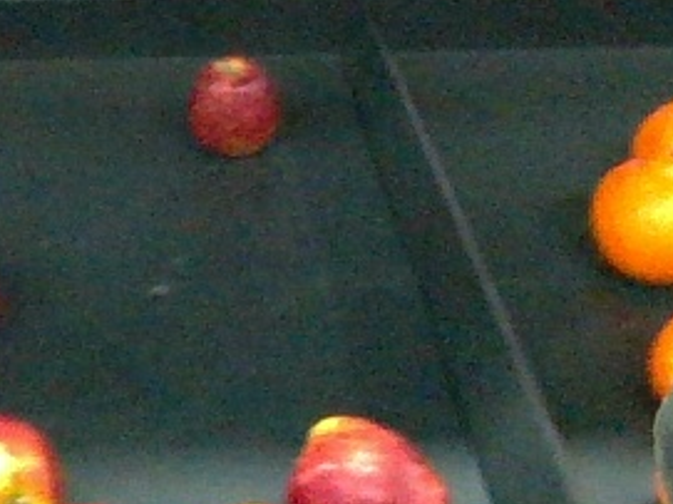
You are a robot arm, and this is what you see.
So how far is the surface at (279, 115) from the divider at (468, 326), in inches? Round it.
Somewhere around 13 in.

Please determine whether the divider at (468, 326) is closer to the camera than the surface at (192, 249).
Yes

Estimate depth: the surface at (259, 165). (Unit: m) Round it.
Maybe 0.86 m.

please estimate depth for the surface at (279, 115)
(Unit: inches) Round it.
Depth: 36 in.

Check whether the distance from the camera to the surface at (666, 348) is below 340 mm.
No

